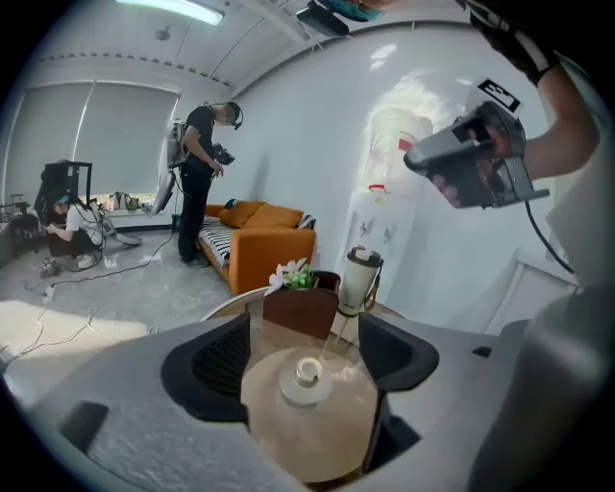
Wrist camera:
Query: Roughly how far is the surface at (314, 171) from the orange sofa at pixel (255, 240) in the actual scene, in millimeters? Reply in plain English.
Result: The direct distance between the surface at (314, 171) and the orange sofa at pixel (255, 240) works out to 803 mm.
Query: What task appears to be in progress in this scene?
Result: Handling items on a small table
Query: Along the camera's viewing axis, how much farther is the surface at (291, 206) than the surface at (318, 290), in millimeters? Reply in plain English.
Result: The additional distance from the camera to the surface at (291, 206), beyond the surface at (318, 290), is 1089 mm.
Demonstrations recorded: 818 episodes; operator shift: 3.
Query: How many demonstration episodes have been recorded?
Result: A total of 818 episodes have been recorded.
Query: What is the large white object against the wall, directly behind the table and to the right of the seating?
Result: It is a water dispenser with a large bottle on top.
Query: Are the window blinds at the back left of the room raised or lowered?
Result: The window blinds are mostly lowered.
